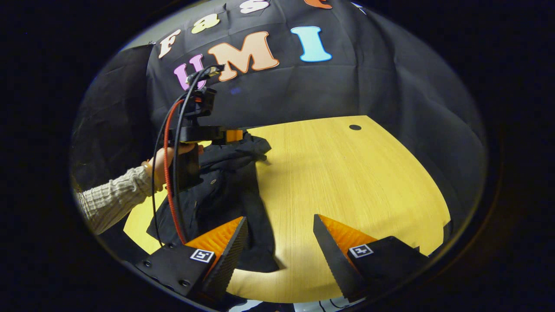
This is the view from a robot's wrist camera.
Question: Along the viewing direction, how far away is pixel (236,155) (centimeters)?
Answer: 42.3cm

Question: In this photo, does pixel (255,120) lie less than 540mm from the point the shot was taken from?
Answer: no

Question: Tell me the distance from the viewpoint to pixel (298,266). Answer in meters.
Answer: 0.175m

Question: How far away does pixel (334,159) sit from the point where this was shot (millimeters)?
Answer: 366mm

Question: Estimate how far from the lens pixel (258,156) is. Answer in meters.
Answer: 0.419m

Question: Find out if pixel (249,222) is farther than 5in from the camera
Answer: yes

